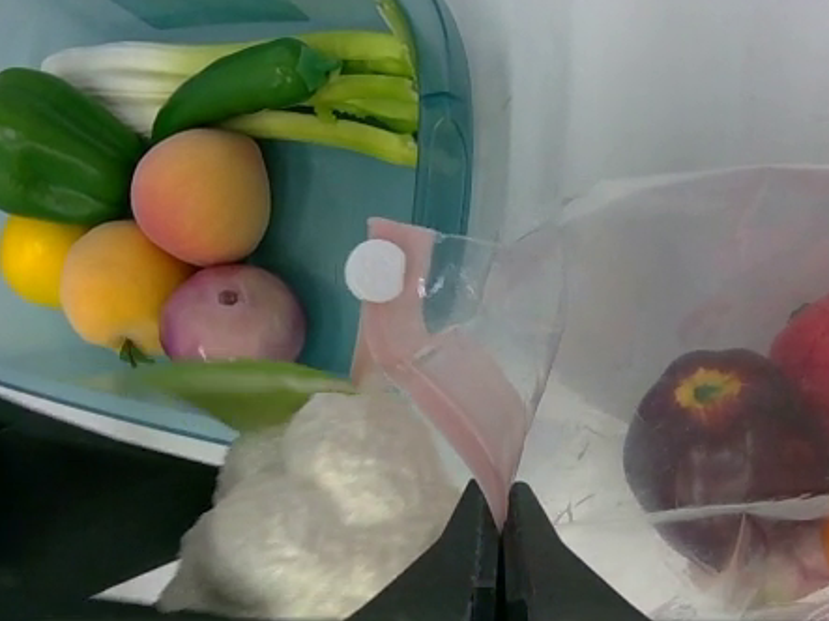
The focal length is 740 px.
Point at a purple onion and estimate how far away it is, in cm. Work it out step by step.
Pixel: (229, 313)
Edges: (161, 313), (302, 313)
Size in the image = 302 − 161 = 141 px
Actual size ≈ 7.6 cm
Distance from the camera = focal length × actual size ÷ size in the image = 740 × 7.6 ÷ 141 = 39.9 cm
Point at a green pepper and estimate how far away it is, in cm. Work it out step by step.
Pixel: (42, 150)
Edges: (28, 216), (71, 87)
Size in the image = √((71 − 28)² + (216 − 87)²) = 136 px
Actual size ≈ 7.9 cm
Distance from the camera = focal length × actual size ÷ size in the image = 740 × 7.9 ÷ 136 = 43.0 cm
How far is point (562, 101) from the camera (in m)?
0.378
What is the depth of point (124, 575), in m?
0.195
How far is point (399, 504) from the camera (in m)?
0.155
